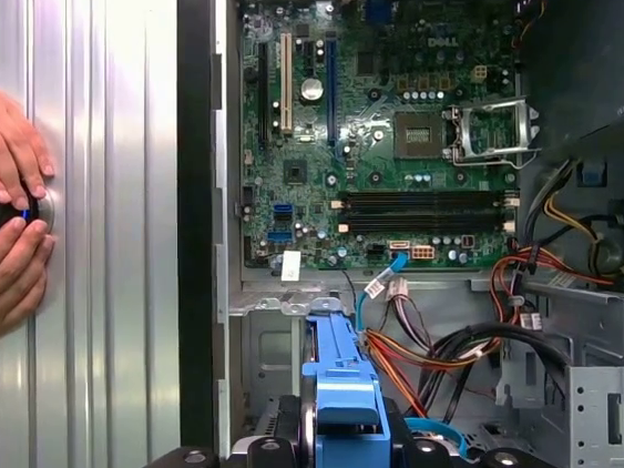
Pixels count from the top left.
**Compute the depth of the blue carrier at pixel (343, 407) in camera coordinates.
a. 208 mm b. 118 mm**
b

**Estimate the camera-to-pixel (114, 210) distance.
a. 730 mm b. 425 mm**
b

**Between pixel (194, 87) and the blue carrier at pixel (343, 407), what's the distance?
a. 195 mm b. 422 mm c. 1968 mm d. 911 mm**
a

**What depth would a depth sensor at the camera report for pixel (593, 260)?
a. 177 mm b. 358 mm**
b

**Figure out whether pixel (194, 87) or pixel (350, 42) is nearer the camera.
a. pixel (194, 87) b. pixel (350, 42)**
a

